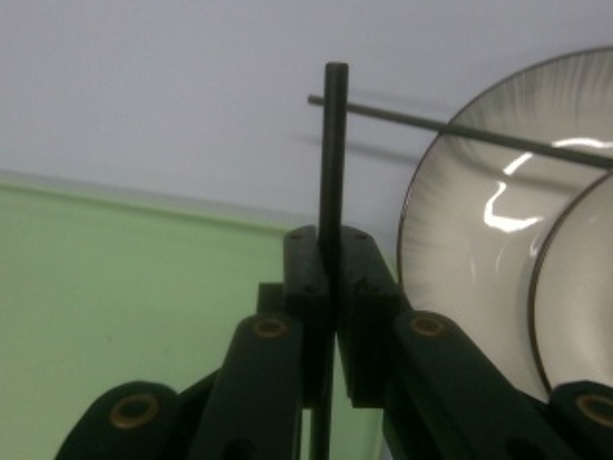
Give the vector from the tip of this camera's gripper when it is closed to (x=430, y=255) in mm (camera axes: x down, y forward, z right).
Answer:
(6, 88, 55)

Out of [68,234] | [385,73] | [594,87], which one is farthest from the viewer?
[68,234]

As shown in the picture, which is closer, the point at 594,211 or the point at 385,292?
the point at 385,292

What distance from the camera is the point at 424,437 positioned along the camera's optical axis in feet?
0.204

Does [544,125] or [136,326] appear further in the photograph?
[136,326]

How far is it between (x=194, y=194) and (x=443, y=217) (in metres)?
0.143

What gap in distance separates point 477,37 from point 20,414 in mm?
358

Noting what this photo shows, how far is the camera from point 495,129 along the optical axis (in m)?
0.200

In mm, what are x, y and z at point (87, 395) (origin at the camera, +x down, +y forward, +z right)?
(103, 251, -136)

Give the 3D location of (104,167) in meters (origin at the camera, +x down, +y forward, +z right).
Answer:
(-0.041, 0.270, -0.134)

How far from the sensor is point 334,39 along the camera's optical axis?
0.802ft

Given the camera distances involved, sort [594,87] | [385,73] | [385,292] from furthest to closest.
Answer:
[385,73] → [594,87] → [385,292]

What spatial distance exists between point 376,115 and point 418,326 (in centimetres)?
18.0

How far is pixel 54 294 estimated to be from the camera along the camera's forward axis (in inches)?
10.45

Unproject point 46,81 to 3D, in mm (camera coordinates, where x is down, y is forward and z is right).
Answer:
(-108, 291, -188)

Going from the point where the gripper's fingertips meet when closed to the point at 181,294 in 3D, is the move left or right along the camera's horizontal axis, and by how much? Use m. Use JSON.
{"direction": "left", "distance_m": 0.078}

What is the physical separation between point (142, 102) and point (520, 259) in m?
0.241

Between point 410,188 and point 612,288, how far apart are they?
0.102 metres

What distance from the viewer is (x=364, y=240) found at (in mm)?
99

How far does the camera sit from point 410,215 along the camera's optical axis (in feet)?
0.653

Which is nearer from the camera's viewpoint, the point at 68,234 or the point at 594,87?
the point at 594,87

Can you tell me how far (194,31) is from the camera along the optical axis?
26.8 cm

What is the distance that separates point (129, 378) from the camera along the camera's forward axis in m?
0.245

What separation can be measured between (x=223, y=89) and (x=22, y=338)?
212 millimetres

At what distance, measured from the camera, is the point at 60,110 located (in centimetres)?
28.5

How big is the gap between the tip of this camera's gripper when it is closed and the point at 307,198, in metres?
0.125

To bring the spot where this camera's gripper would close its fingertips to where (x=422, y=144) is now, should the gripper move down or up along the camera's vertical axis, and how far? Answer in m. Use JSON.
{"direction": "up", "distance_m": 0.052}
